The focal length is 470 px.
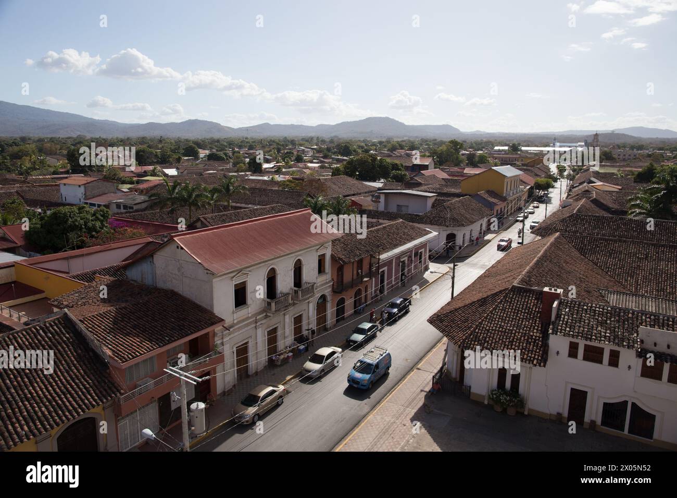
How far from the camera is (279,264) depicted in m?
26.6

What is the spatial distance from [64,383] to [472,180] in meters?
66.2

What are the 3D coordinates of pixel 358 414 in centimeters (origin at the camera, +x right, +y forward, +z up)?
(95, 2244, -790)

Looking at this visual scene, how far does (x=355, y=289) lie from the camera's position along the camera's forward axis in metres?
34.5

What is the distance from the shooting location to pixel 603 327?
67.5ft

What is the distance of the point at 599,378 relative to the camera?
67.7 feet

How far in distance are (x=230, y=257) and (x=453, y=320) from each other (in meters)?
12.0

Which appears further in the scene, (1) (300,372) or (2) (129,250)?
(2) (129,250)

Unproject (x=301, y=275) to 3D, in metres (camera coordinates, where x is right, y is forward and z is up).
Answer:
(-2.25, 28.86, -1.64)

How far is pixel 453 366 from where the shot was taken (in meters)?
25.5

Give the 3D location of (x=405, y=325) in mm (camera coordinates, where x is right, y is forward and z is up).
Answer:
(4765, 33562, -5469)

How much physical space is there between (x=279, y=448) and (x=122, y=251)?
23.3 meters

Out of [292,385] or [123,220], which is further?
[123,220]

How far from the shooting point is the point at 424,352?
2948 cm

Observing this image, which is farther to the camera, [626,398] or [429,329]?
[429,329]

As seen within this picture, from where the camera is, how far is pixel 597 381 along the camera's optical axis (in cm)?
2072

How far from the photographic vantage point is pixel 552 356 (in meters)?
21.4

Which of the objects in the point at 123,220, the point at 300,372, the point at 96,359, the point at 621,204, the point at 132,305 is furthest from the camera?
the point at 621,204

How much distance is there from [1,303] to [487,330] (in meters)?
27.1

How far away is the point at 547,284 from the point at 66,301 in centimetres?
2594

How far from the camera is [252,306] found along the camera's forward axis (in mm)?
25062

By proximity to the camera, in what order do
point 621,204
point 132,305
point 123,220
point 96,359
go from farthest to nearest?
point 621,204 > point 123,220 > point 132,305 > point 96,359

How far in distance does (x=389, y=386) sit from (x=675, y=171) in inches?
1507
